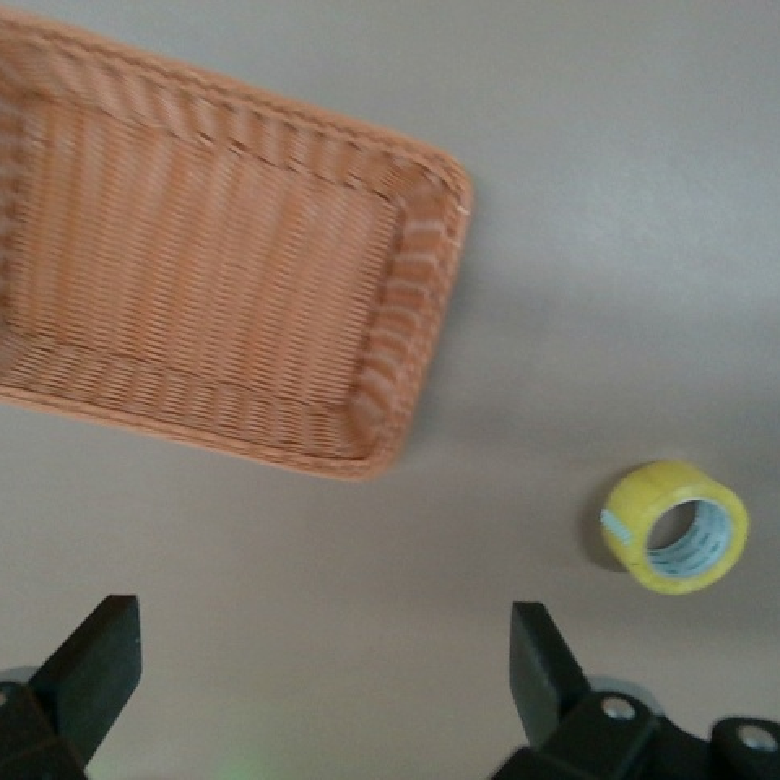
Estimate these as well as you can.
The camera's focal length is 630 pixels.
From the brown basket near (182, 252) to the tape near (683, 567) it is 51.5 cm.
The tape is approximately 12.5 cm in width.
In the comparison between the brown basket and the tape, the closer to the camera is the brown basket.
